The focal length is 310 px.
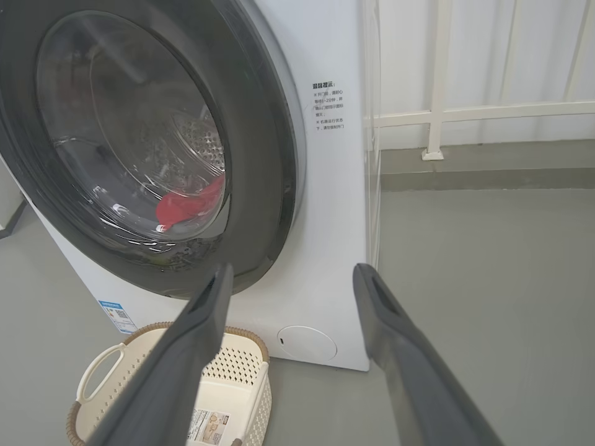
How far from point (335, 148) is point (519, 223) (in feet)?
2.563

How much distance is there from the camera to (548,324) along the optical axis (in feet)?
1.872

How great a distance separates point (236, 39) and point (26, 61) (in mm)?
304

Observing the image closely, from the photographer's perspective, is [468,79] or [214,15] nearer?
[214,15]

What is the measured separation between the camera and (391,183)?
1070 mm

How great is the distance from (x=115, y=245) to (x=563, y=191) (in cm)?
122.8

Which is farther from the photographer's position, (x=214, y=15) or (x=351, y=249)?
(x=351, y=249)

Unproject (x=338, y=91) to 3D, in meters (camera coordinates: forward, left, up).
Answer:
(0.289, -0.038, 0.125)

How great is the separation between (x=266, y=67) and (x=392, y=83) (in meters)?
0.872

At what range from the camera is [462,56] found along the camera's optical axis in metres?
0.917

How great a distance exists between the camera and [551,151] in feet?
3.342

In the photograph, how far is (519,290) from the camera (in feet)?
2.139

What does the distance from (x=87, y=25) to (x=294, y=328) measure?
49.4 centimetres

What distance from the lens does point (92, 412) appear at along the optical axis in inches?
17.13

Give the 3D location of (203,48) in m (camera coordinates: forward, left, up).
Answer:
(0.255, 0.081, 0.151)

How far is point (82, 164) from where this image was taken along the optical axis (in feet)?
1.468

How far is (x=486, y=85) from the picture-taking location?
0.945 metres

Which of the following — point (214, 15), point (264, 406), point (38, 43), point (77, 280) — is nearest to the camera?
point (214, 15)

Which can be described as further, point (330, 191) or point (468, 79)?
point (468, 79)

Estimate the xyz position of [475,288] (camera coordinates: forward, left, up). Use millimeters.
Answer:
(675, -389, -146)

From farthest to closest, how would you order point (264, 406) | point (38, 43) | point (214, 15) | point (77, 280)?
point (77, 280) > point (264, 406) > point (38, 43) > point (214, 15)

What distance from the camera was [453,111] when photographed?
0.978 metres
